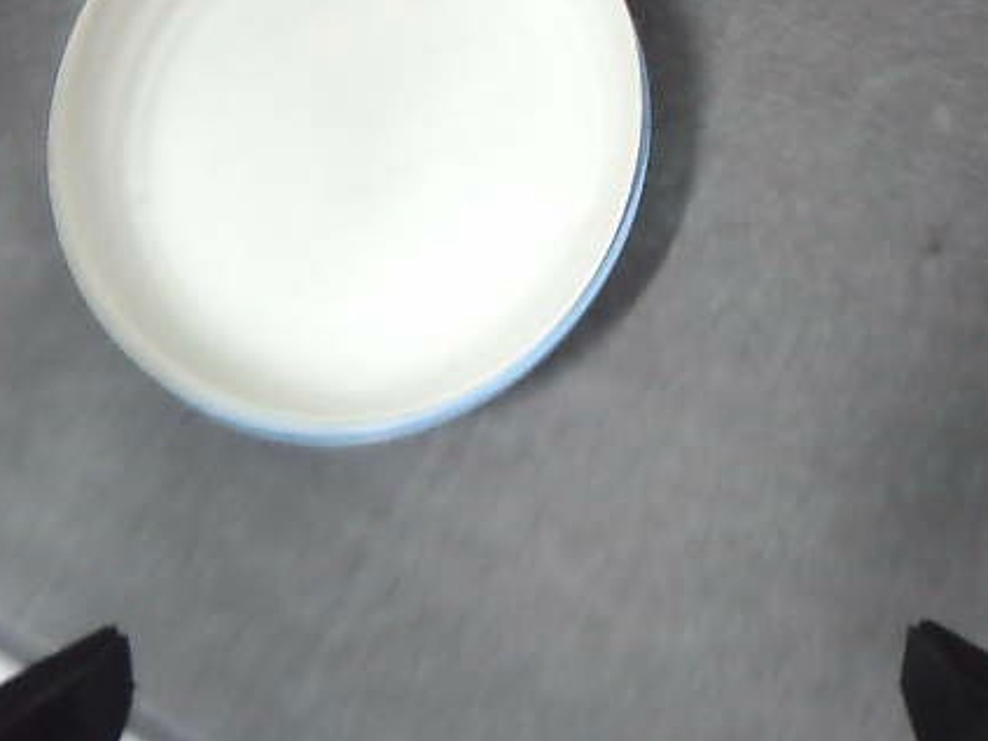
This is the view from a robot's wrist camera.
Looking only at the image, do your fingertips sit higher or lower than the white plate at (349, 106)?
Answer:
lower
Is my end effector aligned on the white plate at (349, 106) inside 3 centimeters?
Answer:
no
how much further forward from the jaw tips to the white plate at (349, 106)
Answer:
27.9 centimeters
